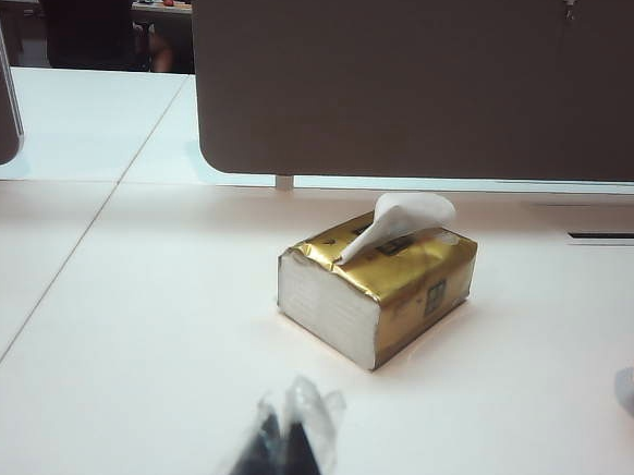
Measured from the camera, the surface at (329, 271) is 13.6 in away.
The camera's distance to the surface at (222, 366) comes out to 13.4 in.
Out of the surface at (111, 62) and the surface at (539, 202), the one further from the camera is the surface at (111, 62).
The real-world distance between the surface at (539, 202) and the surface at (168, 458) is approximately 21.6 in.
Along the camera's viewing axis, the surface at (22, 250) is 18.2 in out.
